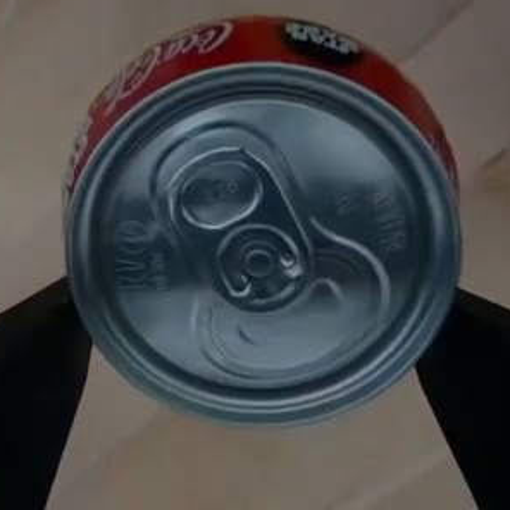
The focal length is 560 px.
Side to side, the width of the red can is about 56 millimeters.
